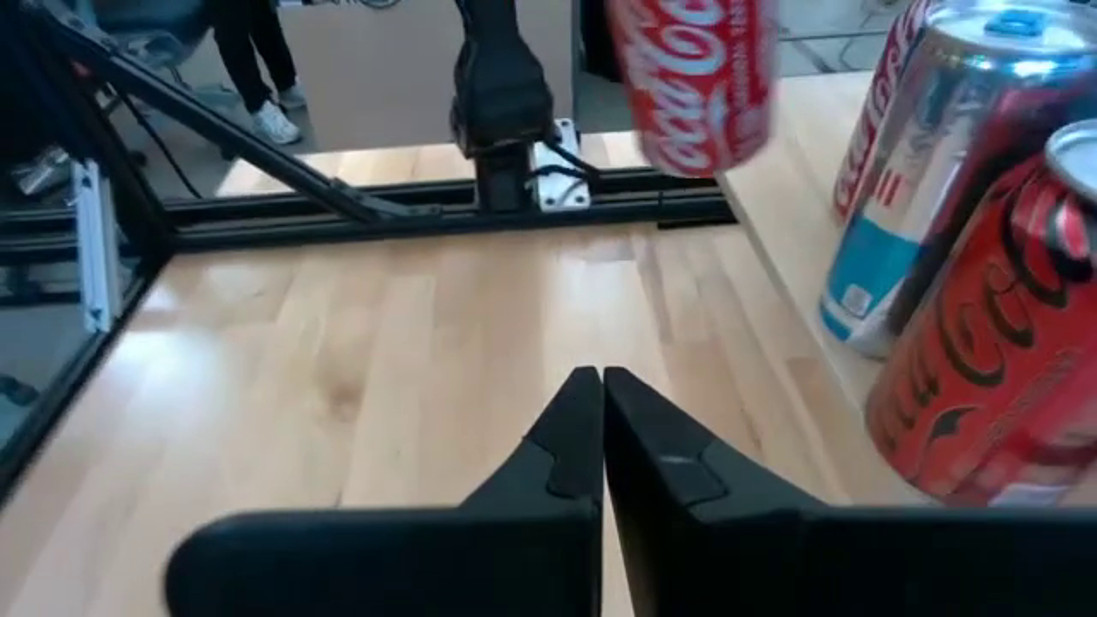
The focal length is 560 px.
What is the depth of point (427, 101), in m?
1.727
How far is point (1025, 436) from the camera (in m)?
0.164
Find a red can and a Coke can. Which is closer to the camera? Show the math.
Red can: pixel (984, 388), depth ≈ 16.4 cm
Coke can: pixel (695, 45), depth ≈ 21.5 cm
Depths: 16.4 < 21.5
Closer: red can
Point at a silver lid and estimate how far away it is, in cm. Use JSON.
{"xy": [1072, 144], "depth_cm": 14.4}
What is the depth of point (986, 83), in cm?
16.8
